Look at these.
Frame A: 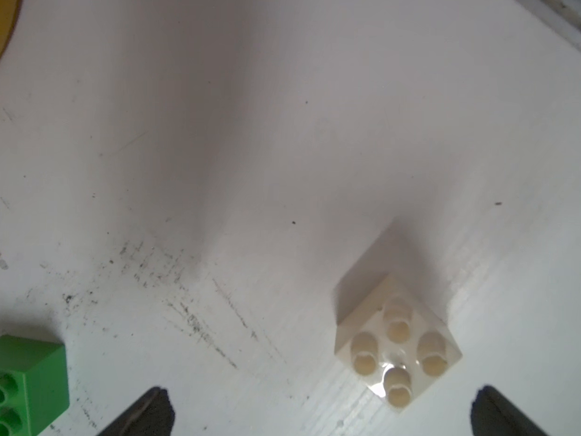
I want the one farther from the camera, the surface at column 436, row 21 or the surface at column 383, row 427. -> the surface at column 383, row 427
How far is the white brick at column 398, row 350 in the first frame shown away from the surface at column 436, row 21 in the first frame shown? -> 10.5 centimeters
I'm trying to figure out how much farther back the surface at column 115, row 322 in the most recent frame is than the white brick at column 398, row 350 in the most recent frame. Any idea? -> 4.5 centimeters
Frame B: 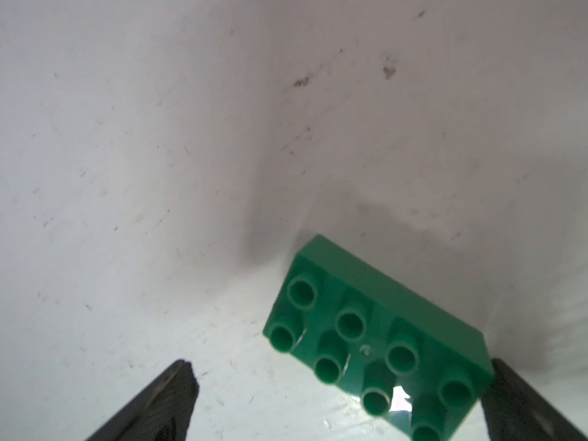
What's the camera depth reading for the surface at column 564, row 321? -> 8.5 centimeters
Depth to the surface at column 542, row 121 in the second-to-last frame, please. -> 10.1 centimeters
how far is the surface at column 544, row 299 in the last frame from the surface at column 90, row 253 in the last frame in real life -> 18.6 centimeters
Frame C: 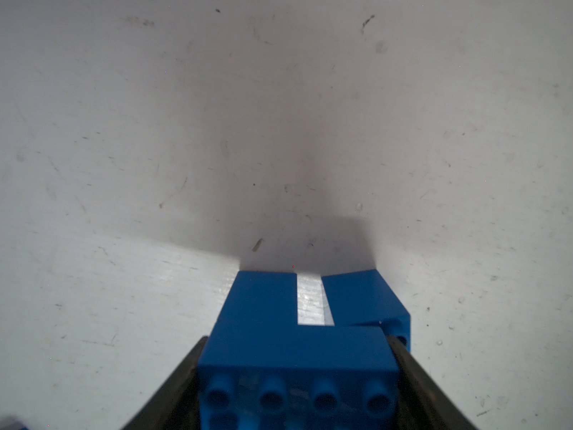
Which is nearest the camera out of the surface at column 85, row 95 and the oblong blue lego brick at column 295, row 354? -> the oblong blue lego brick at column 295, row 354
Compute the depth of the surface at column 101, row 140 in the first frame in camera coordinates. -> 13.5 centimeters
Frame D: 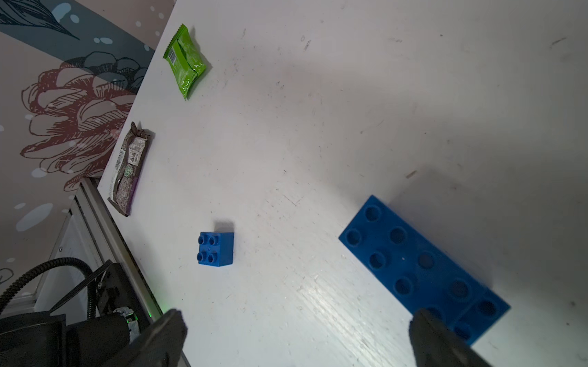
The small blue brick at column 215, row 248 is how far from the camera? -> 23.8 centimeters
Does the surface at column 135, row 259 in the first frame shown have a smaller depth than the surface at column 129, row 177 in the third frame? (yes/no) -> no
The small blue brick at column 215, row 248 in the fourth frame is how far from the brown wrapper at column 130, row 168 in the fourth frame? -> 21.7 centimeters
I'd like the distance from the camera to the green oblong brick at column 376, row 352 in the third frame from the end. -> 9.2 centimeters
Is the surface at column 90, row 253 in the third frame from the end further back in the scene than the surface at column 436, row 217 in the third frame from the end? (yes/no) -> yes
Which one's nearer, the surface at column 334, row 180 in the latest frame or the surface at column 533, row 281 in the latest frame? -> the surface at column 533, row 281 in the latest frame
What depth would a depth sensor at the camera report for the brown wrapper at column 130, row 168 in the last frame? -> 35.1 centimeters
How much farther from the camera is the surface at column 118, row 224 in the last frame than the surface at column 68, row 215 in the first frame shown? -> 23.3 centimeters
